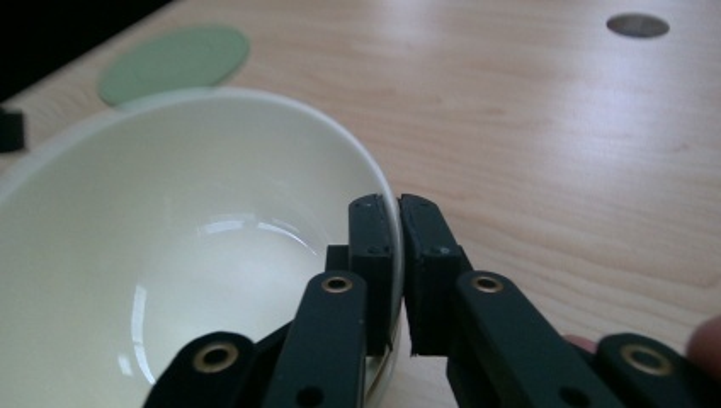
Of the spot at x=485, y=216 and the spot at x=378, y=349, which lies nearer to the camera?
the spot at x=378, y=349

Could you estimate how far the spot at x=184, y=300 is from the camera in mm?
167 mm

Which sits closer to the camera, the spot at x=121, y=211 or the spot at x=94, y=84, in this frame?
the spot at x=121, y=211

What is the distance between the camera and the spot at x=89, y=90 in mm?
380 mm

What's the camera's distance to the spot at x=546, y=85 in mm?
298 mm

